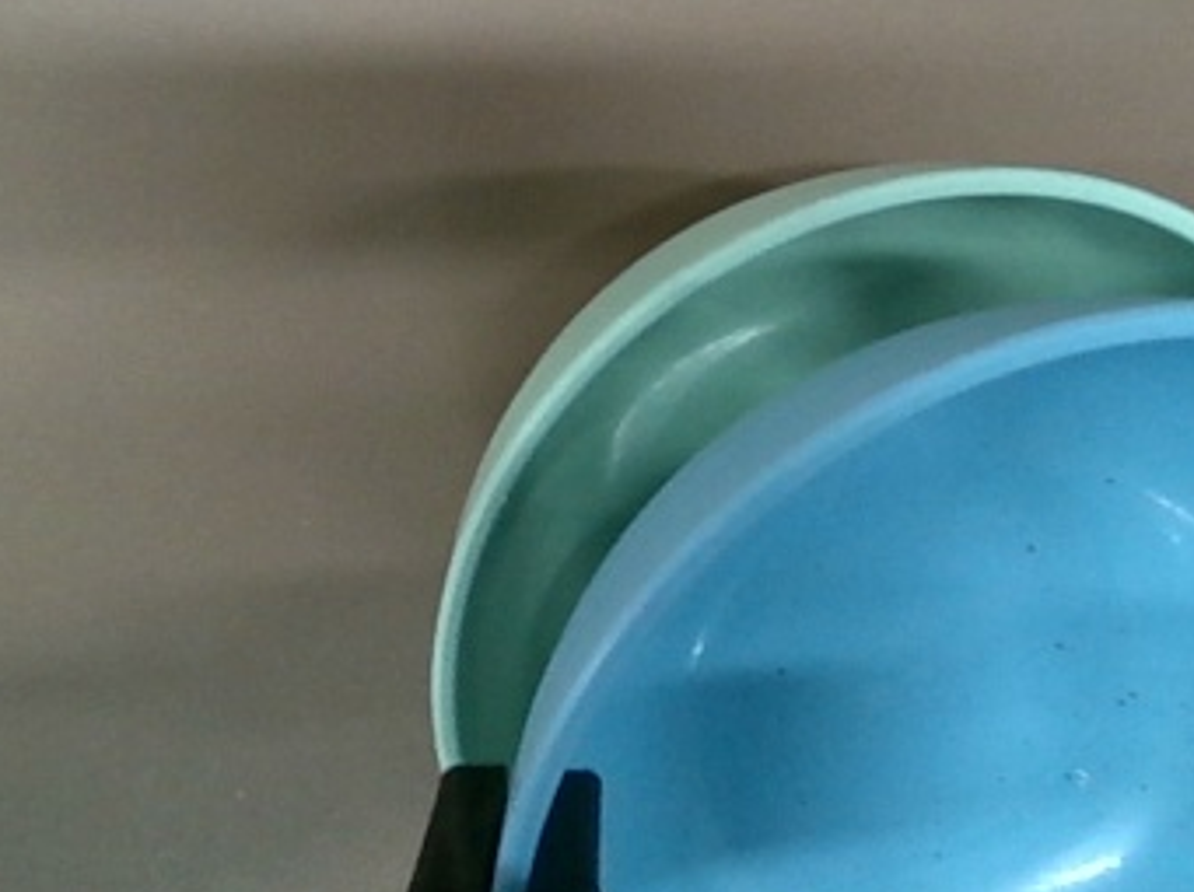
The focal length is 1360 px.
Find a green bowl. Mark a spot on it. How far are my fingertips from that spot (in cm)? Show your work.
Where the fingertips would meet: at (517, 852), depth ~ 16.4 cm
Green bowl: at (681, 418), depth ~ 20.8 cm
Forward = object depth - fingertip depth = 20.8 - 16.4 = 4.4 cm
Right of the fingertips ~ 2.2 cm
Down from the fingertips ~ -5.0 cm
Straight-line distance = sqrt(forward**2 + right**2 + down**2) = sqrt(4.4**2 + 2.2**2 + (-5.0)**2) = 7.0 cm
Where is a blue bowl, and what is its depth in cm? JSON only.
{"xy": [1150, 715], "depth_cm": 17.2}
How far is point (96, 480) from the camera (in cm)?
21.3
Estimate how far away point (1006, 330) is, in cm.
13.7
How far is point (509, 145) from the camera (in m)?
0.207
